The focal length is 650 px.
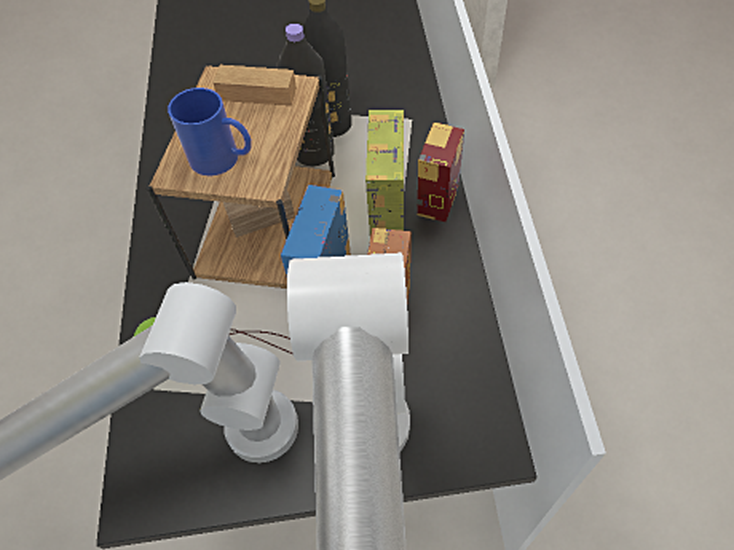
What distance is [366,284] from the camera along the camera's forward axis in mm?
613

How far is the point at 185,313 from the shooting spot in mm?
783

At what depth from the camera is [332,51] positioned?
125.2cm

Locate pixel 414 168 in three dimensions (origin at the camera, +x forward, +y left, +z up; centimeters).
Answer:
(138.0, -10.1, 22.9)

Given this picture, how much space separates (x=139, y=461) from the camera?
1.069m

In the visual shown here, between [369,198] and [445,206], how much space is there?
18.1 centimetres

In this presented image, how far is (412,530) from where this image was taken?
1.738 meters

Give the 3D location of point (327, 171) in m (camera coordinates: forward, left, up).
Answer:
(1.362, 0.081, 0.218)

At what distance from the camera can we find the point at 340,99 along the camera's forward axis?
135.8 centimetres

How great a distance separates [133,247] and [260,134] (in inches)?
15.52

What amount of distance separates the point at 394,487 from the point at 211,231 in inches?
32.56

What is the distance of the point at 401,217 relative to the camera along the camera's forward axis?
3.926 feet

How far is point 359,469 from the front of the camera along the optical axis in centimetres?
57.0

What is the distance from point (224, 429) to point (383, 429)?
535 mm

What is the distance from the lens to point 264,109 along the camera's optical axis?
1.117 m

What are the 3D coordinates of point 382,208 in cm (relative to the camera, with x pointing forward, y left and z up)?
(117.5, -2.8, 12.2)
